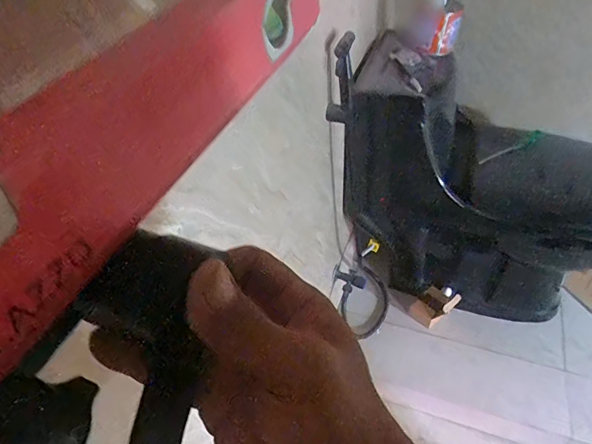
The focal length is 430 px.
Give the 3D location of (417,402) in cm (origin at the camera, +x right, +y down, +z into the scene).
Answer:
(30.9, 46.0, 110.3)

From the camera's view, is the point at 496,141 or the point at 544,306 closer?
the point at 496,141

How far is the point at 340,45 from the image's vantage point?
0.68 metres

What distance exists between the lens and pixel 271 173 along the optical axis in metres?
0.59

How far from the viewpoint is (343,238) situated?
1.11 metres

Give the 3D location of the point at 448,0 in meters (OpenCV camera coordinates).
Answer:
(0.293, -0.425, 0.828)

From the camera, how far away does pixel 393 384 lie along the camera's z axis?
1104 millimetres

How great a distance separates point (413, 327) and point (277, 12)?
1053 millimetres

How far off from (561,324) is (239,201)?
1.08m

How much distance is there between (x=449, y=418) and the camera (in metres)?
1.10

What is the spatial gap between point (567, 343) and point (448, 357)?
0.32 metres

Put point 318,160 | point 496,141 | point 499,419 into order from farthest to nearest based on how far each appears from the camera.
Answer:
point 499,419, point 496,141, point 318,160

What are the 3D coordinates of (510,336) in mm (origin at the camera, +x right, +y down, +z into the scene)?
(576, 308, 1162)

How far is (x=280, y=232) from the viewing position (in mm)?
644

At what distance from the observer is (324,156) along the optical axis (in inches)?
32.81

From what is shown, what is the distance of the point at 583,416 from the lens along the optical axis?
1028mm

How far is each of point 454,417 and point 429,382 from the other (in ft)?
0.37

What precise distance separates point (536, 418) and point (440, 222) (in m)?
0.52

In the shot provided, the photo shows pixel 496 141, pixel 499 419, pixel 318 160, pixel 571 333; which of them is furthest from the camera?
pixel 571 333

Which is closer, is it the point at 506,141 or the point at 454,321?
the point at 506,141

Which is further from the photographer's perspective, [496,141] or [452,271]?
[452,271]

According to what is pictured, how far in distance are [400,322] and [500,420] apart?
1.063 feet

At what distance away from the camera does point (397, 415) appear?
115.5 centimetres
